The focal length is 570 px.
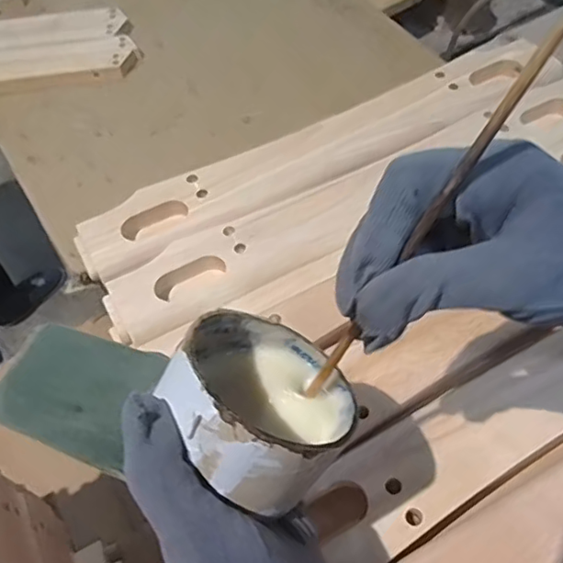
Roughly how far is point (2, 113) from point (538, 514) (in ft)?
3.166

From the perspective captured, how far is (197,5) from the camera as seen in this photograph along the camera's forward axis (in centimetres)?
114.9

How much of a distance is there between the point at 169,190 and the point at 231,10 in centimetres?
71.2

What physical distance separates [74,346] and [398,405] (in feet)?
0.703

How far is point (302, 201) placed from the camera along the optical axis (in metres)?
0.496

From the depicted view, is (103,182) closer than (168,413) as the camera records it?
No

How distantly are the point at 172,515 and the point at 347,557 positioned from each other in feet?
0.536

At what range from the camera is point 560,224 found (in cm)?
19.3

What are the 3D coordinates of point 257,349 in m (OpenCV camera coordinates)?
(-0.011, 0.034, 0.277)

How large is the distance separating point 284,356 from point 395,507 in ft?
0.444

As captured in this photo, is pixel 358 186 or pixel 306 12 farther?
pixel 306 12

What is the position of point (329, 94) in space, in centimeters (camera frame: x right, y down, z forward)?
(7.8, -28.9, 92.1)

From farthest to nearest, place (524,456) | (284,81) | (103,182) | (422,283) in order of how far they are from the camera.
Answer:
(284,81), (103,182), (524,456), (422,283)

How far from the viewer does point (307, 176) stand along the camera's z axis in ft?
1.690

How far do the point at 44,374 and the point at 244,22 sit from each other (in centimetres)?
96.2

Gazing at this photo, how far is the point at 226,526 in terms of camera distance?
20.2 centimetres

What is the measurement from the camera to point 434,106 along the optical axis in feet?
1.837

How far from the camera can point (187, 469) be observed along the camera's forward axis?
0.211 metres

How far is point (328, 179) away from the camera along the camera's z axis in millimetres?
510

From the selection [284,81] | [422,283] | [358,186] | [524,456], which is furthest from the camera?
[284,81]

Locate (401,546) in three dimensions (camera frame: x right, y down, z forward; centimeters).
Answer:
(7.2, 15.8, 31.9)

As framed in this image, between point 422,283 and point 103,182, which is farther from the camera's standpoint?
point 103,182

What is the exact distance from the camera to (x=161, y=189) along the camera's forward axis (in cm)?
52.3
